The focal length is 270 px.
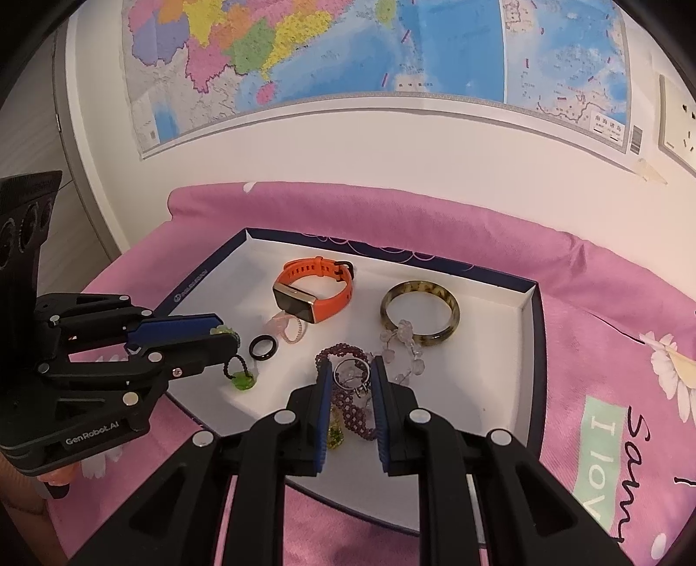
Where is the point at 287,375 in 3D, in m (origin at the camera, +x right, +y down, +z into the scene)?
(-0.044, 0.051, 0.178)

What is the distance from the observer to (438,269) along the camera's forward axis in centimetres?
21.0

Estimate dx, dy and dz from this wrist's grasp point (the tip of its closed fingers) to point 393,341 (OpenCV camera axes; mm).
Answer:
(29, -9, 54)

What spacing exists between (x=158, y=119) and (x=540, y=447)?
73.1 cm

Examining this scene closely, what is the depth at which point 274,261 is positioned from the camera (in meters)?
0.270

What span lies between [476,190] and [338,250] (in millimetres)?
156

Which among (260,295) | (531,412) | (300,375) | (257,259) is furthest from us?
(257,259)

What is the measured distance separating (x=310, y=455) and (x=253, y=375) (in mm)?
127

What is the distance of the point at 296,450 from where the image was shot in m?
0.069

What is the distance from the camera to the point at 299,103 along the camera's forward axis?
0.824 feet

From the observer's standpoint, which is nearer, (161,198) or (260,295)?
(260,295)

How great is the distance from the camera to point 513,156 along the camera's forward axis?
0.631 feet

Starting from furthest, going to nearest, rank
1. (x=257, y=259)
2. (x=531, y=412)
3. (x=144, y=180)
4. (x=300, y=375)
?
(x=144, y=180) → (x=257, y=259) → (x=300, y=375) → (x=531, y=412)

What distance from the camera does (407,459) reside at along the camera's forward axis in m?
0.066

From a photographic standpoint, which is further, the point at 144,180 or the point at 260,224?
the point at 144,180

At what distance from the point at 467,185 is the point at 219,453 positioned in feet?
0.947

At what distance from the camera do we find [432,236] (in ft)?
0.884

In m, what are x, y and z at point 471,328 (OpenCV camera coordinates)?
(0.093, 0.021, 0.188)

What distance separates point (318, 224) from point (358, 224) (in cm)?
5.7

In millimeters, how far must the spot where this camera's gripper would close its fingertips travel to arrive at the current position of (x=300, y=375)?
61

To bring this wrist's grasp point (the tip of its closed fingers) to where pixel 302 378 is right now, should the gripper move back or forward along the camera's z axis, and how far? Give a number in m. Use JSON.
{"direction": "forward", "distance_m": 0.046}

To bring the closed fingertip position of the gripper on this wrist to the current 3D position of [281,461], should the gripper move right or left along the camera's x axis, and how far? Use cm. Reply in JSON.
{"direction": "left", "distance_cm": 2.1}

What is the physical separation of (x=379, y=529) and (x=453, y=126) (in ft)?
1.043

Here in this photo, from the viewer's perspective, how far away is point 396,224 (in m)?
0.282

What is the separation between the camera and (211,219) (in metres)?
0.405

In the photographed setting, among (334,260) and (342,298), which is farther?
(334,260)

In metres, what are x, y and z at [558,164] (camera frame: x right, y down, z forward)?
(0.198, -0.130, 0.170)
